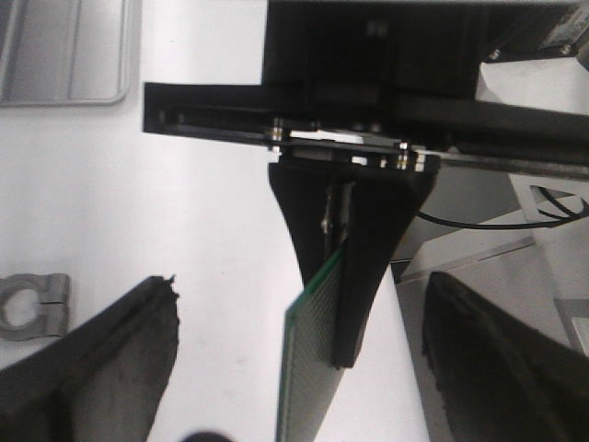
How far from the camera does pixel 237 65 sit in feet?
1.266

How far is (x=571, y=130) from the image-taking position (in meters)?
0.125

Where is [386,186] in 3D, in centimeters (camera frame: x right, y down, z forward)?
(2.6, -0.4, 12.9)

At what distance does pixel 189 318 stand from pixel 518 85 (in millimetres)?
354

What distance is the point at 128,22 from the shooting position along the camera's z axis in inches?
15.40

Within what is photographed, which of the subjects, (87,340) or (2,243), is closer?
(87,340)

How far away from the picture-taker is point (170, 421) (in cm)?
27.0

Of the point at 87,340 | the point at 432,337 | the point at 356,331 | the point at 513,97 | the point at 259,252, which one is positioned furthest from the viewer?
the point at 513,97

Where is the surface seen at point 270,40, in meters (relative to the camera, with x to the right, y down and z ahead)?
(-0.008, -0.048, 0.136)

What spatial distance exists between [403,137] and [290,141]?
0.116 ft

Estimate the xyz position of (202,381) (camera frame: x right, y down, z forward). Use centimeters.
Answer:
(-5.7, 11.2, 28.0)

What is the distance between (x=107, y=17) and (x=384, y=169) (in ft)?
1.162

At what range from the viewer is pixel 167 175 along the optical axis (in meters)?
0.337

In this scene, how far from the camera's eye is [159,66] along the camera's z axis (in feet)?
1.238

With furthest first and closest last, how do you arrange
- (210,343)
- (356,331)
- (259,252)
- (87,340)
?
1. (259,252)
2. (210,343)
3. (356,331)
4. (87,340)

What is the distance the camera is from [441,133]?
0.434ft

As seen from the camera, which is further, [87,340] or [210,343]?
[210,343]

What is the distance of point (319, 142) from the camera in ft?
0.458

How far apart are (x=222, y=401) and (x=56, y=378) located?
22.8 centimetres

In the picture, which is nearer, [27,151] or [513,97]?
[27,151]

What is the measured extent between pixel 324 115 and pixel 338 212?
0.031 meters

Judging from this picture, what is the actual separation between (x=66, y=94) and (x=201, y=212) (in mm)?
145

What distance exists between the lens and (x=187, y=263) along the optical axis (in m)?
0.310
